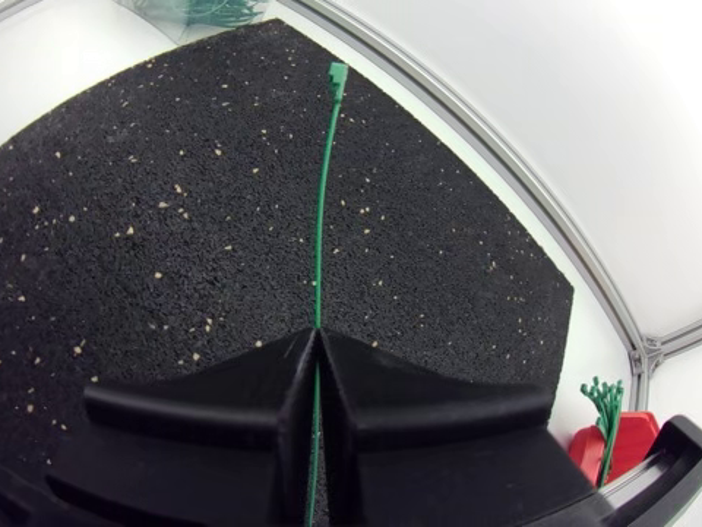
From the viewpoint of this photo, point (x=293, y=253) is 0.247 metres away.
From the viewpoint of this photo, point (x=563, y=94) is 0.371 metres away.
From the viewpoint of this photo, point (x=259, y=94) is 0.298 metres away.
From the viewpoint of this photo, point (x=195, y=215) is 0.222 metres away.
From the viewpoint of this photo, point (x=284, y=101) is 0.309 metres away.
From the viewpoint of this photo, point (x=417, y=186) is 0.344 metres away.
